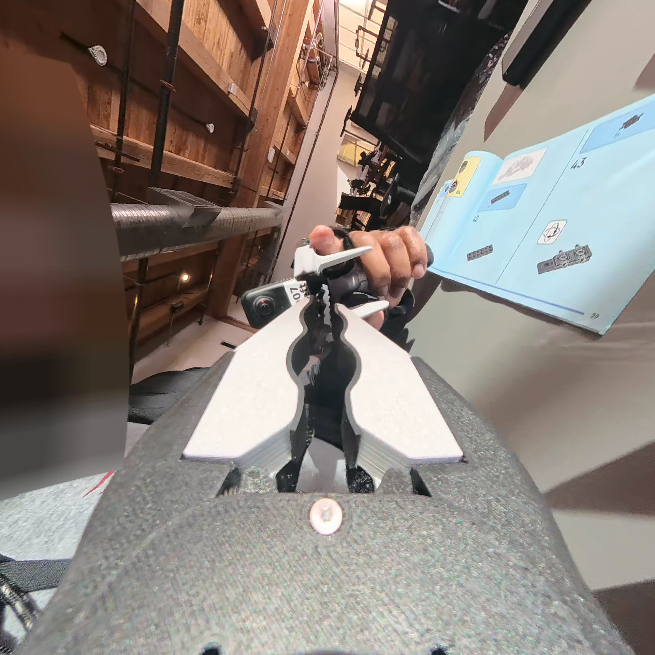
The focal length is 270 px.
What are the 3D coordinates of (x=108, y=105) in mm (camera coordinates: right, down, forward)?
(-2111, -2141, 2647)

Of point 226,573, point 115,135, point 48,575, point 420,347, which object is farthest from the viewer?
point 115,135

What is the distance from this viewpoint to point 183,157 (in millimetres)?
3641

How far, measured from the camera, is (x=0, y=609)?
0.14 m

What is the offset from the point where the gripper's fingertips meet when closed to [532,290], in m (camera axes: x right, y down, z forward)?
(0.137, -0.009, 0.028)

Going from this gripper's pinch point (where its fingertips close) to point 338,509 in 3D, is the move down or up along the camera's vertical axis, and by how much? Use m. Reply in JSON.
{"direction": "down", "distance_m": 0.049}

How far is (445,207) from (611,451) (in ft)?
0.87

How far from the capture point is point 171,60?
98.60 inches

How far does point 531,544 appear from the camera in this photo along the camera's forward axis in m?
0.05

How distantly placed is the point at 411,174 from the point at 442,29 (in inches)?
18.13

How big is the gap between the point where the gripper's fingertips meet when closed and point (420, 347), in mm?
193

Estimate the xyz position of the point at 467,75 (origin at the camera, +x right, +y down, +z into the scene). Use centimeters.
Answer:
(49.8, -89.5, 97.5)

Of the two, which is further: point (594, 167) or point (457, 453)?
point (594, 167)

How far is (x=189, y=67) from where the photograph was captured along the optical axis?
332.7cm

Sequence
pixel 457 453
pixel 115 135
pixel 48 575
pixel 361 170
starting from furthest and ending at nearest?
pixel 361 170
pixel 115 135
pixel 48 575
pixel 457 453

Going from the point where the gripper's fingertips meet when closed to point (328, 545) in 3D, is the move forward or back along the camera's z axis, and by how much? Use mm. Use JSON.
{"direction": "back", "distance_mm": 106}

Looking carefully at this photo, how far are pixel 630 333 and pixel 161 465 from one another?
182 millimetres

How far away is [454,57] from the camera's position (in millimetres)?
967

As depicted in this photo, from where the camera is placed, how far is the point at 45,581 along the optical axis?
0.16 m

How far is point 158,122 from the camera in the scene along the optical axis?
268.3 centimetres

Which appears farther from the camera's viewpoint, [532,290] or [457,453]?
[532,290]

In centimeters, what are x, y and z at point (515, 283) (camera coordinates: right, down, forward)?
(13.7, -3.2, 19.9)

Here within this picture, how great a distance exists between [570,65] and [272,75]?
6457 mm

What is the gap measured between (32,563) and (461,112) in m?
1.21

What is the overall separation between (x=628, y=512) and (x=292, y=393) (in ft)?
0.43

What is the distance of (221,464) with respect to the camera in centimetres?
6.2

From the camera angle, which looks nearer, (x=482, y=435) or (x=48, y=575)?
(x=482, y=435)
